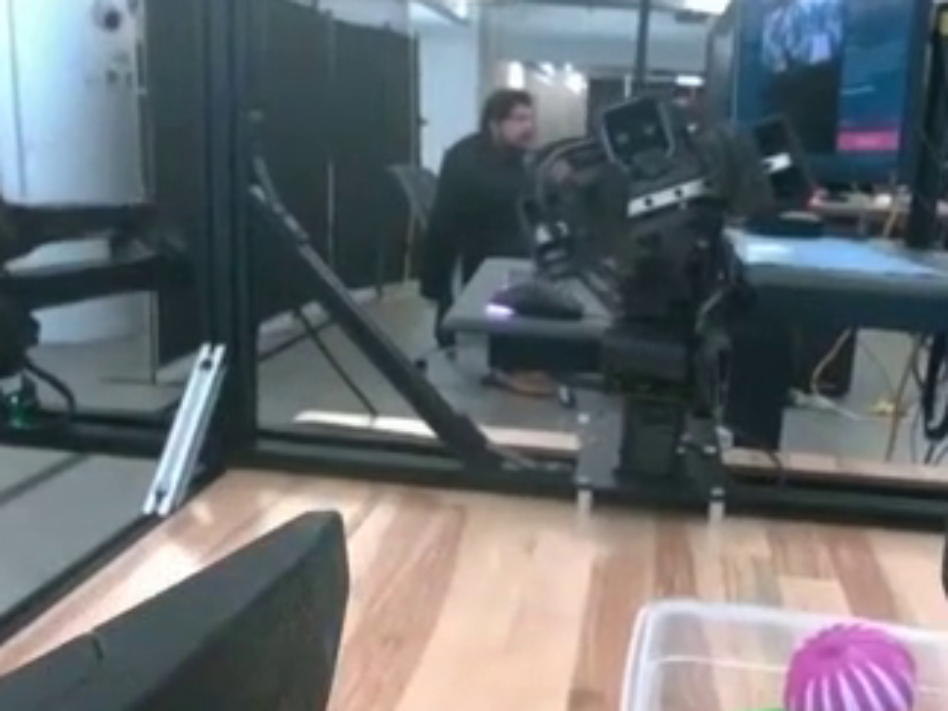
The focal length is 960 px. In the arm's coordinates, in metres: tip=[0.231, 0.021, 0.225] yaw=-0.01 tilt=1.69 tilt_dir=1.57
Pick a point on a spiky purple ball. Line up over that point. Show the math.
Spiky purple ball: at (849, 683)
Where the gripper would land: below the picture
Error right in the picture ≈ 0.127 m
Error up in the picture ≈ 0.245 m
Picture right, in the arm's axes = (cos(yaw), sin(yaw)) = (cos(-0.01), sin(-0.01)) = (1.000, -0.010)
Picture up, in the arm's axes = (-sin(yaw), cos(yaw)) = (0.010, 1.000)
Move = error right * picture right + error up * picture up = 0.127 * (1.000, -0.010) + 0.245 * (0.010, 1.000) = (0.129, 0.244) m
Goal = tip + move = (0.231, 0.021) + (0.129, 0.244) = (0.360, 0.265) m
Length of the move = sqrt(0.129^2 + 0.244^2) = 0.276 m
Lined up before moving (within 0.02 m)? 0.276 >= 0.02, so no
